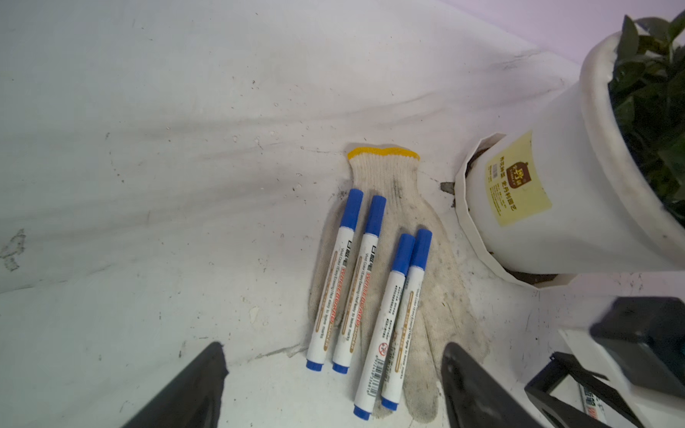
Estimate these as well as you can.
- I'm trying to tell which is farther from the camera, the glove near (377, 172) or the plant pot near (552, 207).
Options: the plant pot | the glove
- the glove
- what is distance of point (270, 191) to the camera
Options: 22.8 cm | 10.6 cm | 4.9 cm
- 22.8 cm
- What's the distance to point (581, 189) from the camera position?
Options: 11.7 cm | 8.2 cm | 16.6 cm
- 16.6 cm
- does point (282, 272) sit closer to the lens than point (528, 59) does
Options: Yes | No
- Yes
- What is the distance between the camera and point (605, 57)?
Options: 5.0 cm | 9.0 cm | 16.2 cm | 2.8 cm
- 16.2 cm
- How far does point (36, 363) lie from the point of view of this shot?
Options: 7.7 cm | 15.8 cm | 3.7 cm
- 15.8 cm
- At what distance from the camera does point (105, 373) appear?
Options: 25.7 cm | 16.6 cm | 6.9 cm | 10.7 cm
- 16.6 cm
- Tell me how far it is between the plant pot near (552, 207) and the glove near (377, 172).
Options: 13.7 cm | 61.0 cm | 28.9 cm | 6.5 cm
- 13.7 cm
